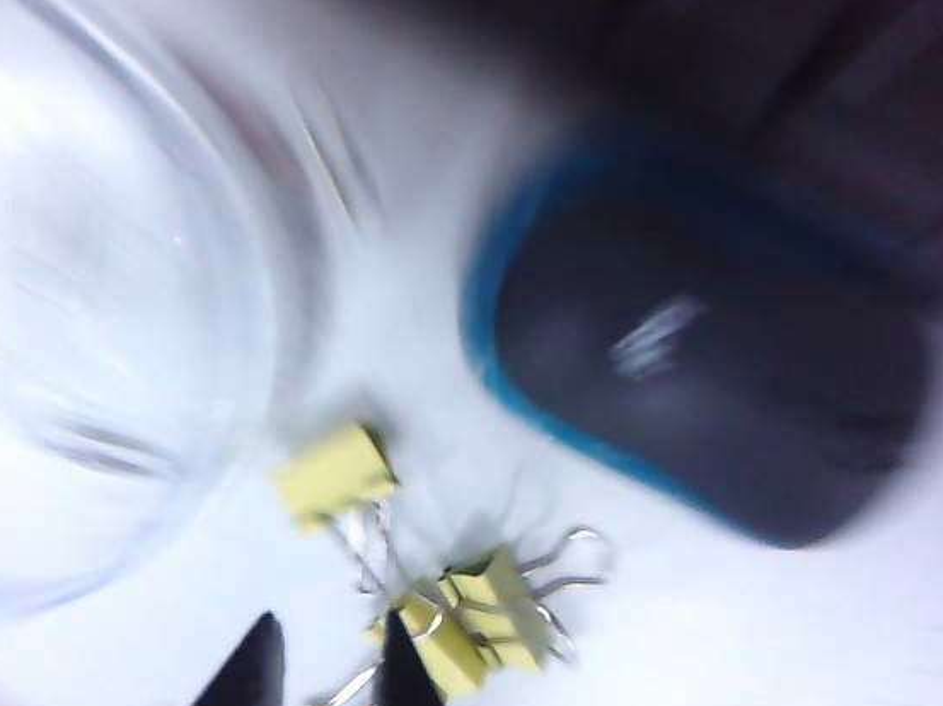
Printed on a clear overhead transparency and flipped over, which side of the mouse would the yellow clip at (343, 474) show up on, left or right?
right
Which direction, right or left, would a camera pan that heads away from the mouse?
left
Turn the image a quarter turn anticlockwise: which of the yellow clip or the mouse is then nearer the left-hand edge?
the mouse
